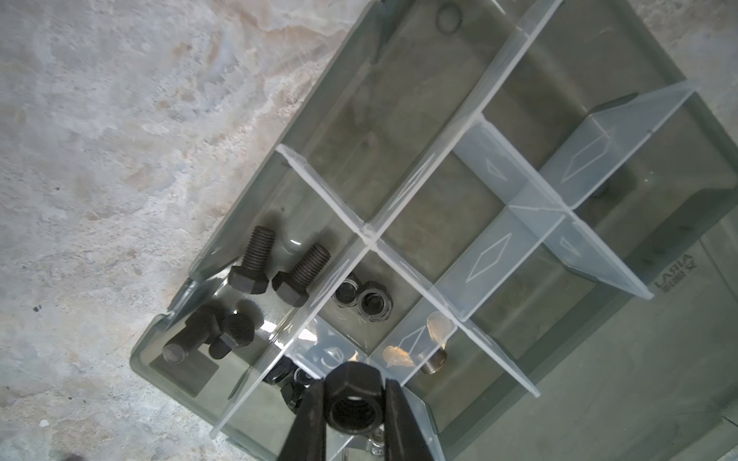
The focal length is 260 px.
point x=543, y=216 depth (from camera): 13.9 cm
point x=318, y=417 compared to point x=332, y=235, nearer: Point x=318, y=417
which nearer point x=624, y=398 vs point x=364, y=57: Point x=364, y=57
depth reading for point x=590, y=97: 15.9 cm
